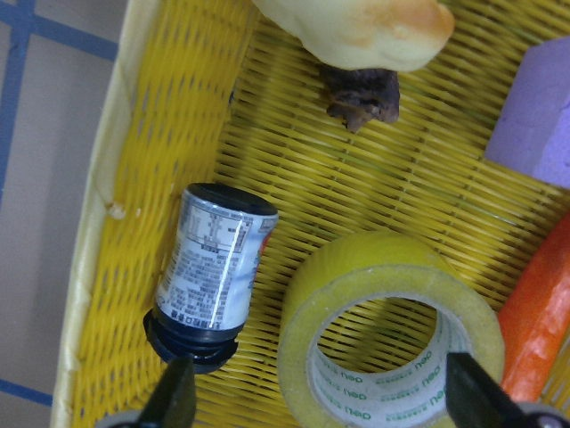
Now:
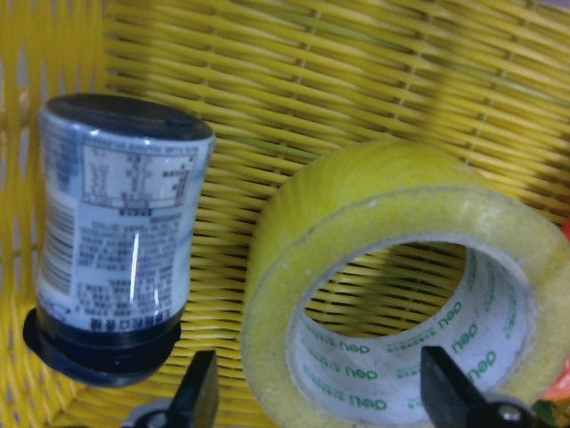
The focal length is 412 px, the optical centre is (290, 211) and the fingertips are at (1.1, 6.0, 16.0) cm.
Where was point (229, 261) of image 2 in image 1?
[269, 302]
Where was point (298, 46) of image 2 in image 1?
[333, 168]
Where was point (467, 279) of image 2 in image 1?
[436, 334]
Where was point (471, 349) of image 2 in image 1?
[434, 383]
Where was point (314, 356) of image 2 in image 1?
[322, 376]
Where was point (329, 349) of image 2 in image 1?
[333, 374]
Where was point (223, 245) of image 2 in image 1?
[267, 290]
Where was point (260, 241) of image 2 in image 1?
[294, 288]
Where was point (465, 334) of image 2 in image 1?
[431, 373]
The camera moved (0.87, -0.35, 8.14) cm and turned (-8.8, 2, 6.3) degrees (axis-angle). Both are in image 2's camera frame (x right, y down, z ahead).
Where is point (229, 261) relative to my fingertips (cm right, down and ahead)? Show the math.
In image 1: (269, 302)
Lens distortion: small
Without the rotation = (269, 302) rotated by (8.8, -2, -6.3) degrees = (262, 240)
Disparity in x = 262 - 229 = 33 px
Pixels from centre = 262 - 290 = -28 px
Depth = (focal length × move right - pixels from centre × move ahead) / disparity = (412 × 0.87 - (-28) × 8.14) / 33 = (358.44 - (-227.92)) / 33 = 586.36 / 33 = 17.8 cm
Right of the camera = (x - centre x) × depth / focal length = (229 - 290) × 17.8 / 412 = -2.6 cm
Down from the camera = (y - centre y) × depth / focal length = (261 - 211) × 17.8 / 412 = 2.2 cm
Offset = (right, down, depth) - fingertips = (-2.6, 2.2, 17.8) - (1.1, 6.0, 16.0) = (-3.7, -3.8, 1.8) cm
If I closed now, would that point be between the fingertips? no
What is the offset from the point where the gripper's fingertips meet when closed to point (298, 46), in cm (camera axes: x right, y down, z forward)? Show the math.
In image 1: (333, 168)
Lens distortion: small
Without the rotation = (333, 168) rotated by (8.8, -2, -6.3) degrees = (311, 99)
Disparity in y = 99 - 46 = 53 px
Pixels from centre = 99 - 211 = -112 px
Depth = (focal length × move down - pixels from centre × move ahead) / disparity = (412 × (-0.35) - (-112) × 8.14) / 53 = (-144.2 - (-911.68)) / 53 = 767.48 / 53 = 14.5 cm
Right of the camera = (x - centre x) × depth / focal length = (298 - 290) × 14.5 / 412 = 0.3 cm
Down from the camera = (y - centre y) × depth / focal length = (46 - 211) × 14.5 / 412 = -5.8 cm
Offset = (right, down, depth) - fingertips = (0.3, -5.8, 14.5) - (1.1, 6.0, 16.0) = (-0.8, -11.8, -1.5) cm
If I closed now, would that point be between the fingertips? no
